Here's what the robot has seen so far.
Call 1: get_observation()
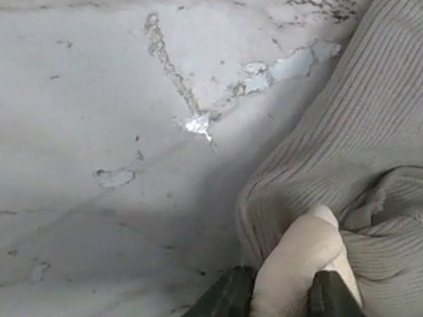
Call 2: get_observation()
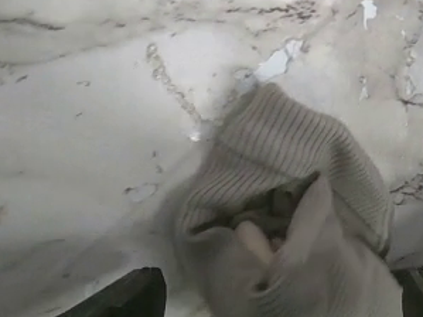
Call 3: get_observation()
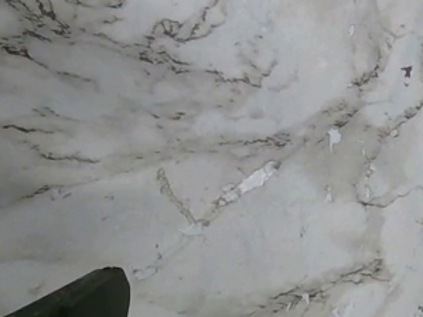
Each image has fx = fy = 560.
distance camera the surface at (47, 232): 0.191 m
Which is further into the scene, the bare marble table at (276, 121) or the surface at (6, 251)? The bare marble table at (276, 121)
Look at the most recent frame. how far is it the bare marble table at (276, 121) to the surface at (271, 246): 0.055 m
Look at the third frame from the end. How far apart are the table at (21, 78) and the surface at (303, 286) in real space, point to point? 0.078 m
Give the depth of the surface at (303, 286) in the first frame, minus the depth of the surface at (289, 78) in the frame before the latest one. -0.043 m
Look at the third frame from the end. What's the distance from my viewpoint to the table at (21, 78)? 0.128 m
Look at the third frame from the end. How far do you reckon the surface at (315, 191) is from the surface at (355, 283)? 0.030 m
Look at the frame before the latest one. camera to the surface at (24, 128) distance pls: 0.141 m
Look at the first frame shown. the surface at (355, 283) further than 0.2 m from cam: No
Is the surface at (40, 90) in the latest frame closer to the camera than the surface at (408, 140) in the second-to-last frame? Yes
